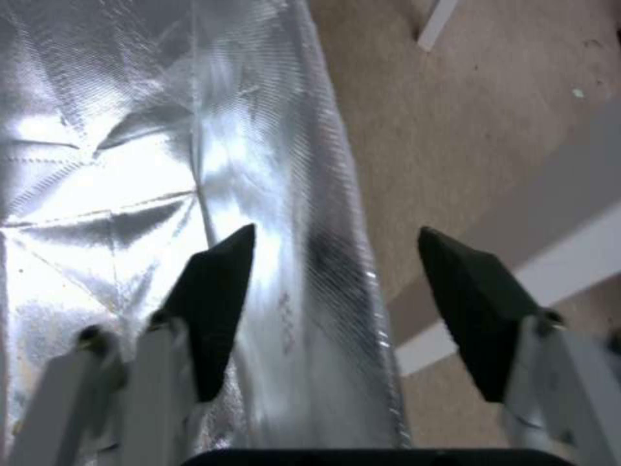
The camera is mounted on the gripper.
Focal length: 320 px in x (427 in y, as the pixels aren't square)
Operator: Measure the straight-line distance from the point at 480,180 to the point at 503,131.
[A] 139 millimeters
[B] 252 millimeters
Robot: [A]
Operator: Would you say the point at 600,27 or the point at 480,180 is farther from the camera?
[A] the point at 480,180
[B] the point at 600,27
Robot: [B]
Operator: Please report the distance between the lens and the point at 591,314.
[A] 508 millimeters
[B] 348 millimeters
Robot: [A]
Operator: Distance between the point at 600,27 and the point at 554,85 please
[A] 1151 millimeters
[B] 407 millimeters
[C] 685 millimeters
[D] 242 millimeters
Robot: [B]
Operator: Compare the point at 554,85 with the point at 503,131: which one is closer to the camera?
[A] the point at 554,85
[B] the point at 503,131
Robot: [B]
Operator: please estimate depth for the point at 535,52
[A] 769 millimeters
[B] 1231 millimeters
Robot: [A]
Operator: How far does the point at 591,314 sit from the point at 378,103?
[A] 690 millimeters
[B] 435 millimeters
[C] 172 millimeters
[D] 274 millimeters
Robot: [B]
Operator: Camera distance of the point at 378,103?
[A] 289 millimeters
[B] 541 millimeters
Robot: [B]
